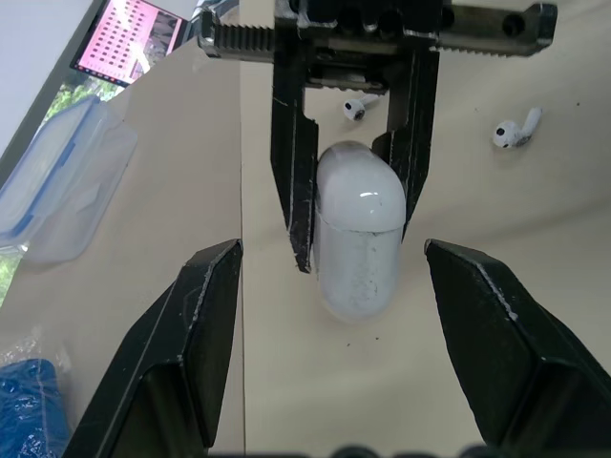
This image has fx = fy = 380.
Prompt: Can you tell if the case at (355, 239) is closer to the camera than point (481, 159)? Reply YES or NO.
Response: YES

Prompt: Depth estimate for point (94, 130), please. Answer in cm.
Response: around 43.4 cm

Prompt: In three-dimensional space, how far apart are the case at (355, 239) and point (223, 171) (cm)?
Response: around 26.5 cm

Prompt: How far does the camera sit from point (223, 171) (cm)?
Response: around 34.2 cm

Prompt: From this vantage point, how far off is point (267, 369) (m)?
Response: around 0.216 m

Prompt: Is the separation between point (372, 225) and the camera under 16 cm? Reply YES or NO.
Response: YES

